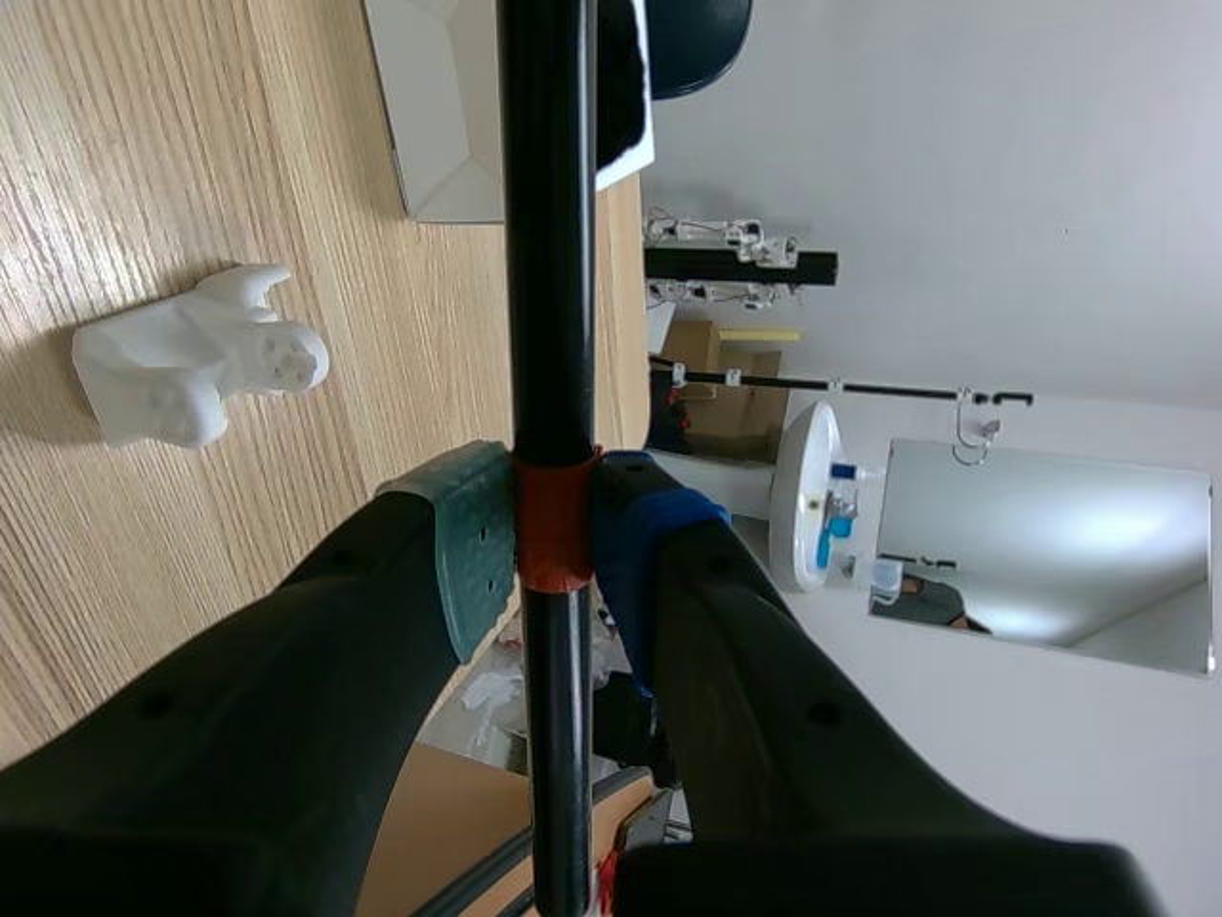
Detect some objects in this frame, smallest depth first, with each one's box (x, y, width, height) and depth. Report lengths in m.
white plastic part: [73, 266, 255, 183]; 0.216 m
white box: [367, 0, 288, 224]; 0.330 m
black chair: [645, 0, 107, 101]; 0.641 m
white sink: [768, 403, 74, 189]; 2.170 m
mirror: [871, 441, 341, 231]; 2.214 m

